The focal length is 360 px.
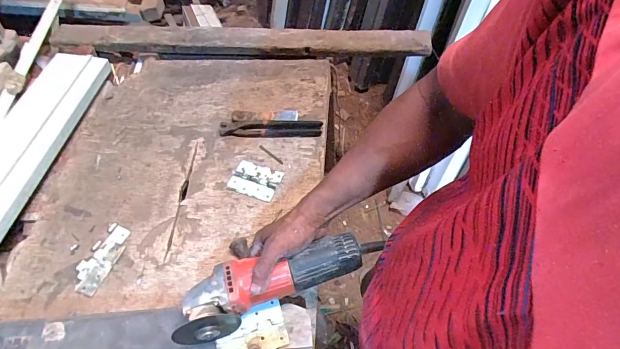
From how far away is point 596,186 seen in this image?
15.0cm

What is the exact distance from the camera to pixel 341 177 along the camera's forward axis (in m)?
0.46

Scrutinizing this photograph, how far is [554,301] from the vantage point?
167 mm

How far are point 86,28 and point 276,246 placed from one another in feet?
2.95

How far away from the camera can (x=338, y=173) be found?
466 mm

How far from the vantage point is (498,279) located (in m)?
0.20

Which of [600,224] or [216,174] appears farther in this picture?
[216,174]

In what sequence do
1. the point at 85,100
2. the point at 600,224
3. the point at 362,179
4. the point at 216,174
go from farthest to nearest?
the point at 85,100, the point at 216,174, the point at 362,179, the point at 600,224

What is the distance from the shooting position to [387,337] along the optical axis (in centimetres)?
34.9

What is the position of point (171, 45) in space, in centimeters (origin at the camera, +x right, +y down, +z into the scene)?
(-35.8, -33.2, 95.2)

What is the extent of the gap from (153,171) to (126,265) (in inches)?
7.88

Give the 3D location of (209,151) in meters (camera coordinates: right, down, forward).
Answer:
(-0.216, -0.050, 0.782)

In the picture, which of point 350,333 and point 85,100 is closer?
point 85,100

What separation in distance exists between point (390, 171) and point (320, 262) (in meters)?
0.15

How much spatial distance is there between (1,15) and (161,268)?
1.20 meters

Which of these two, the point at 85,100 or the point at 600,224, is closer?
the point at 600,224

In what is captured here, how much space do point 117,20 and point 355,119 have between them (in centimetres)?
92.9

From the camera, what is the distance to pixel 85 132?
83.0 cm

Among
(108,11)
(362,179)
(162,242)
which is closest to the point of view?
(362,179)

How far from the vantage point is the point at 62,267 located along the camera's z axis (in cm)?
64.9

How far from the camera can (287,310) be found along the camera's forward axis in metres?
0.53

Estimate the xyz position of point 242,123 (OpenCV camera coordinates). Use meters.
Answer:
(-0.147, -0.110, 0.793)

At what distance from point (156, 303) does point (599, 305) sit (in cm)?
61.7
